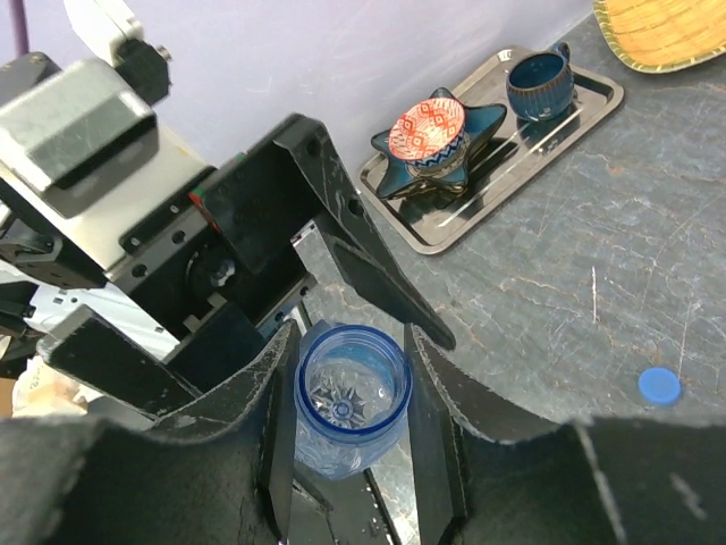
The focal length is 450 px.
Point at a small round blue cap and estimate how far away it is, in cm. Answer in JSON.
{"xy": [658, 387], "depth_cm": 39.2}
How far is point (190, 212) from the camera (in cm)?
18.4
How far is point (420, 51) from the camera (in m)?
0.695
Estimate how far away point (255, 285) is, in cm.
22.6
